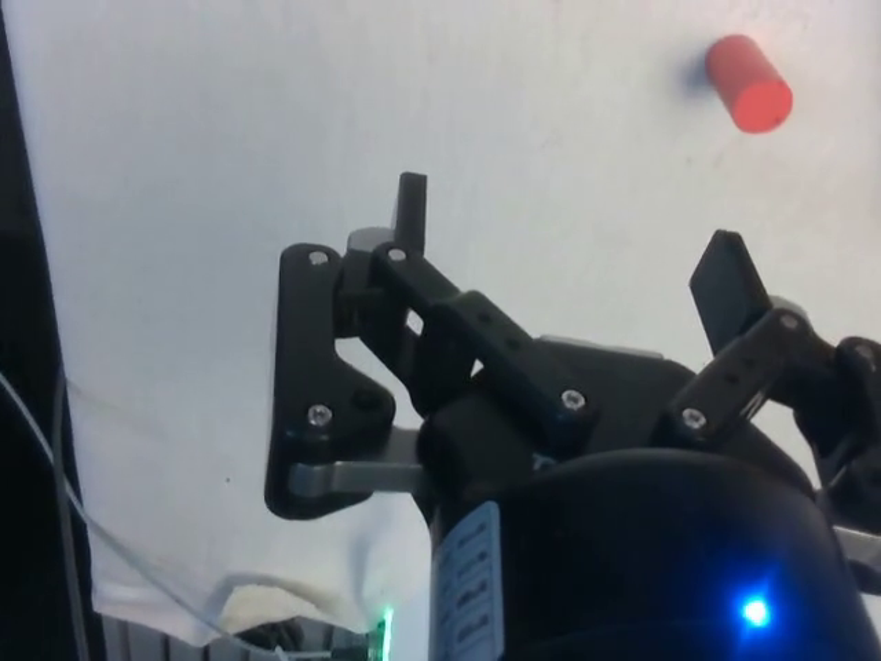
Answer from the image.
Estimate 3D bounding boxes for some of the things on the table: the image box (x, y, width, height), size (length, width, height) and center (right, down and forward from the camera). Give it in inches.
1. red cylinder: [706, 34, 87, 100], [1.1, 1.1, 2.4], [6.0, -5.0, 16.9] in

